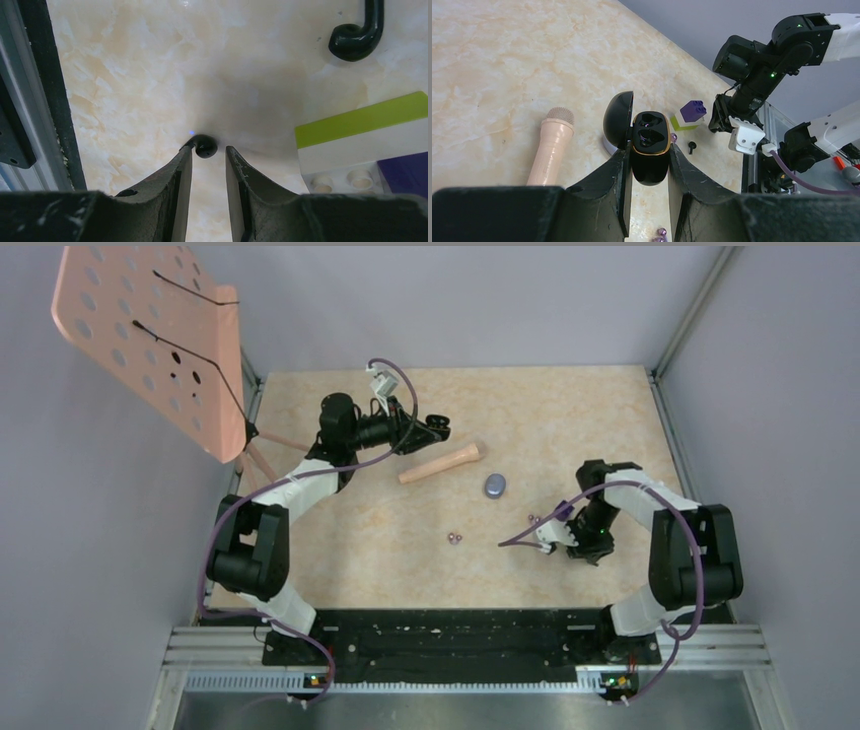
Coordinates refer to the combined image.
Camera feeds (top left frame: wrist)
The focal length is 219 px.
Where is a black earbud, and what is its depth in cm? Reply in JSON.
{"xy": [205, 145], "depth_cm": 15.2}
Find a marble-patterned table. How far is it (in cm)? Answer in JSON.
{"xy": [126, 75], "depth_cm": 13.6}
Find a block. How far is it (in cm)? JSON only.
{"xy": [353, 146], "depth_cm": 10.2}
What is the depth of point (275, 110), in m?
0.131
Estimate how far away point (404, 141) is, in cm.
9.0
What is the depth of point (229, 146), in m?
0.154
